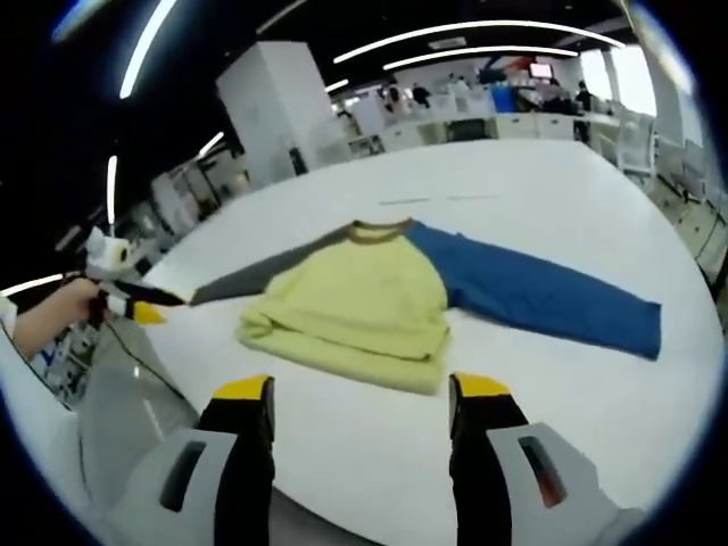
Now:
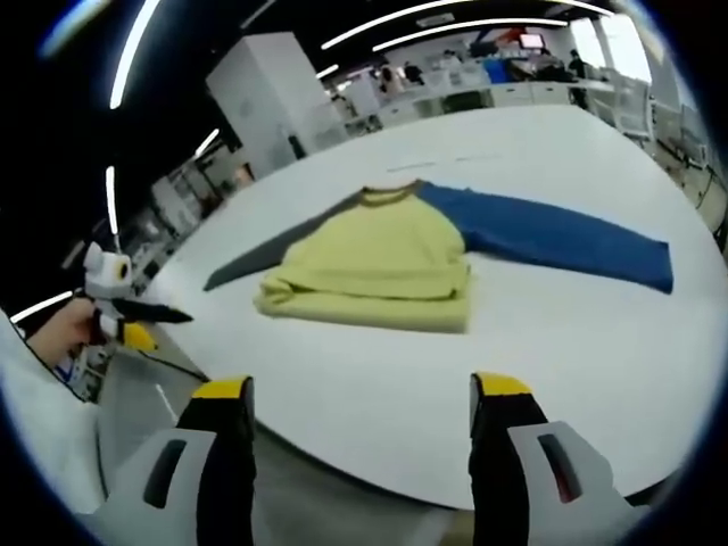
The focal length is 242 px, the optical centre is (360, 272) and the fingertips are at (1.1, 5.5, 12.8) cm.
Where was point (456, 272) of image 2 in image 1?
[433, 334]
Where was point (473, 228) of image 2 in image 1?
[459, 281]
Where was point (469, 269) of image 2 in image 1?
[447, 330]
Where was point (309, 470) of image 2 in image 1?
[288, 514]
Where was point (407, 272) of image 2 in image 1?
[385, 326]
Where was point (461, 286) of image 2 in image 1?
[436, 351]
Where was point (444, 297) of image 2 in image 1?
[418, 359]
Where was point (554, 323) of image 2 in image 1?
[529, 394]
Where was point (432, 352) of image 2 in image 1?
[401, 412]
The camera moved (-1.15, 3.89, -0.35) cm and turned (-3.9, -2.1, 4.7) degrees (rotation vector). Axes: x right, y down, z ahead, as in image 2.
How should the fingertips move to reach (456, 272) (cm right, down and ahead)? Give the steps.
Match in image 1: (433, 334)
Lens distortion: too large to triangulate
Depth: about 24.5 cm
Right of the camera: about 10.3 cm
Down from the camera: about -0.1 cm
From the fingertips = (right, down, depth) - fingertips = (10.3, -0.1, 24.5) - (1.1, 5.5, 12.8) = (9.2, -5.6, 11.7) cm
If I closed now, would that point be between the fingertips? no
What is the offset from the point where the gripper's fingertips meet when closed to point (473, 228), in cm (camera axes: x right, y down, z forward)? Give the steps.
Match in image 1: (459, 281)
Lens distortion: too large to triangulate
Depth: about 28.1 cm
Right of the camera: about 14.4 cm
Down from the camera: about -5.7 cm
From the fingertips = (right, down, depth) - fingertips = (14.4, -5.7, 28.1) - (1.1, 5.5, 12.8) = (13.3, -11.2, 15.3) cm
If I closed now, would that point be between the fingertips? no
